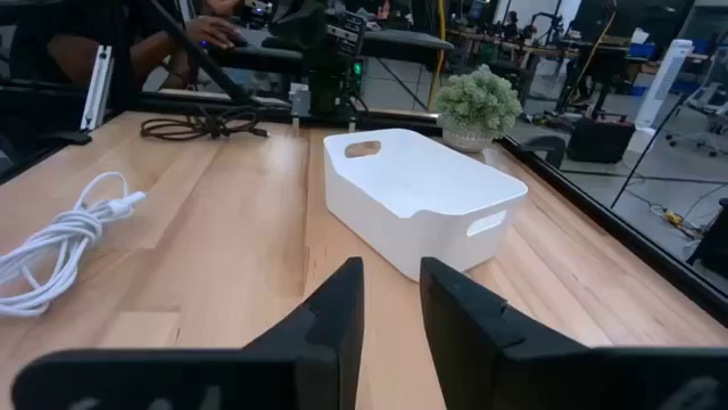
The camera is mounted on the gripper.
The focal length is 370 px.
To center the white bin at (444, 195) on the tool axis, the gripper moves 9 centimeters to the right and 9 centimeters down.
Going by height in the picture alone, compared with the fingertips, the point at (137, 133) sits higher.
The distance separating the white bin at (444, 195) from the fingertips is 36 centimeters.
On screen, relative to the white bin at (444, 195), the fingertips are lower.
